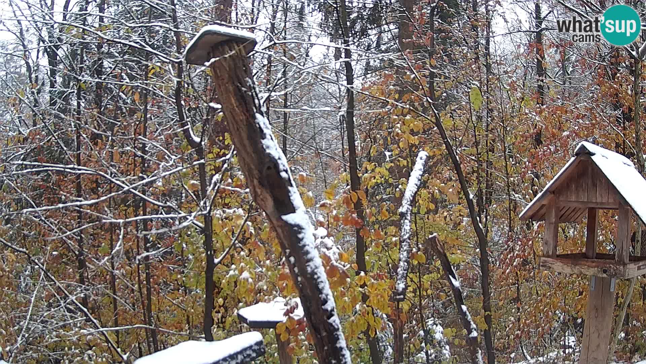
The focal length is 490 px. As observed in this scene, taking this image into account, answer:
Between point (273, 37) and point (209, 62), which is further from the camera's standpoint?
point (273, 37)

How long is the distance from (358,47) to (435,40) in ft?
4.13

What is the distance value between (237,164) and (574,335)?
5.17 metres

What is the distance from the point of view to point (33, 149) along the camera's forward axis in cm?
685

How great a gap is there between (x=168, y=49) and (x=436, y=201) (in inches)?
187

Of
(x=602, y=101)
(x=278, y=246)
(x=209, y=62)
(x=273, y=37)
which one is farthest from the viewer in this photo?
(x=602, y=101)

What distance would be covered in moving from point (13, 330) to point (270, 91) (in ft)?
13.1

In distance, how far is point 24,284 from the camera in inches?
256

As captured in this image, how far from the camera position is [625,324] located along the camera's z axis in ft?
22.5

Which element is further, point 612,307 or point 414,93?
point 414,93

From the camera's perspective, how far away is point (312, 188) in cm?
1043

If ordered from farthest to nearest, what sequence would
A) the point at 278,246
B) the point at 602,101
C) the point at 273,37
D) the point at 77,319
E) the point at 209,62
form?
the point at 602,101 → the point at 77,319 → the point at 278,246 → the point at 273,37 → the point at 209,62

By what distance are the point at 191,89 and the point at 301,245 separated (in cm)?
260

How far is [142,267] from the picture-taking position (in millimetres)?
6574

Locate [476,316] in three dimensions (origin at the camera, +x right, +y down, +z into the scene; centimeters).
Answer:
(219, 192, 700)

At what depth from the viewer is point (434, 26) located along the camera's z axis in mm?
6324

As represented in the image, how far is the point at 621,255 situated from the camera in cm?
316

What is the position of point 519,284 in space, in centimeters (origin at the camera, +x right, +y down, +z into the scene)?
(237, 123, 591)

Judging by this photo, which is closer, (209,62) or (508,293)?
(209,62)

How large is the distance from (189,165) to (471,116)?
3.60 metres

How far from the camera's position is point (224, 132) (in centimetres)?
598

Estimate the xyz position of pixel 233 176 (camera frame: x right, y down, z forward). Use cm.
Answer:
(-101, -6, 551)

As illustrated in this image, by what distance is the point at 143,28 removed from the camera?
203 inches
